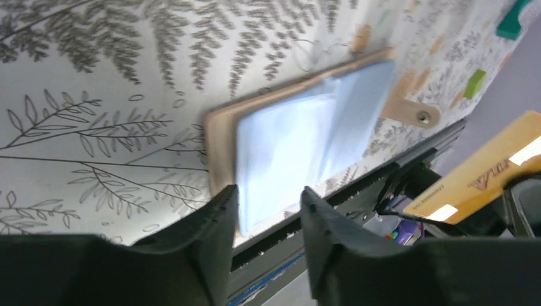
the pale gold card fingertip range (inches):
5
